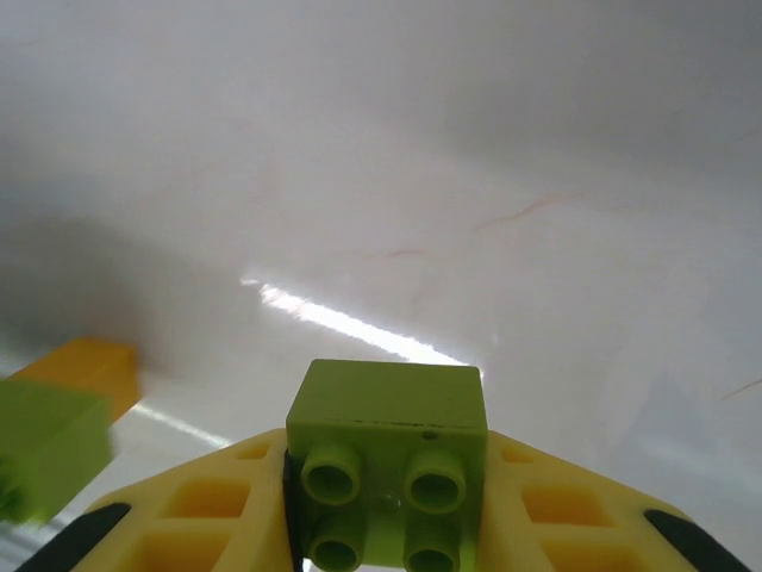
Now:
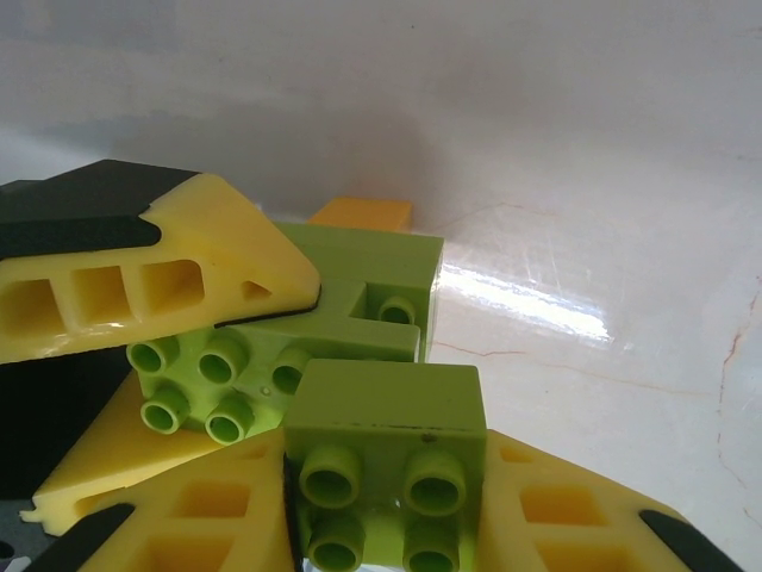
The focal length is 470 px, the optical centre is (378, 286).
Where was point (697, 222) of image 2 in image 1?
hidden
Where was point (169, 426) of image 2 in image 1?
out of view
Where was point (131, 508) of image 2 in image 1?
on the gripper
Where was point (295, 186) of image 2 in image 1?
[44, 332]
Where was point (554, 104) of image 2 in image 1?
[211, 290]
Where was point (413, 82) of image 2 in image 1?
[114, 266]
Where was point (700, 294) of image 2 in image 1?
hidden
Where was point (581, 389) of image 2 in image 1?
hidden
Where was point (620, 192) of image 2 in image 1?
[271, 356]
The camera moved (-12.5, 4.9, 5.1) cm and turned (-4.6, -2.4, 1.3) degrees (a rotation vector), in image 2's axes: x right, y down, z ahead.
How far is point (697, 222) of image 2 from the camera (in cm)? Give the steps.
Match in image 1: hidden, so can't triangulate
Depth ≈ 16.4 cm
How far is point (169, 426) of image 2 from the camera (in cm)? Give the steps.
Match in image 1: out of view, so can't triangulate
Depth ≈ 10.3 cm
